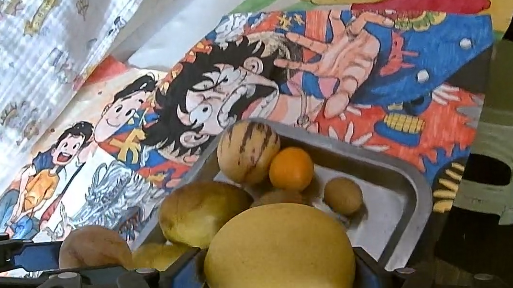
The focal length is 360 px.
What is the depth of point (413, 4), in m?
0.357
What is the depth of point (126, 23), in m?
0.468
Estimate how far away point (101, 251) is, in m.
0.189
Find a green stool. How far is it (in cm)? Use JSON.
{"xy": [509, 130], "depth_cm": 54.5}
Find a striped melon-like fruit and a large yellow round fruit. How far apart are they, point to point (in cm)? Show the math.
Striped melon-like fruit: at (249, 147), depth ≈ 26.4 cm
Large yellow round fruit: at (278, 263), depth ≈ 11.2 cm
Gap across the image ≈ 5.1 cm
Depth gap = 26.4 − 11.2 = 15.2 cm
Straight-line distance = √(gap across the image² + depth gap²) = √(5.1² + 15.2²) = 16.0 cm
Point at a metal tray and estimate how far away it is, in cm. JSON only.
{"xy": [392, 220], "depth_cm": 23.3}
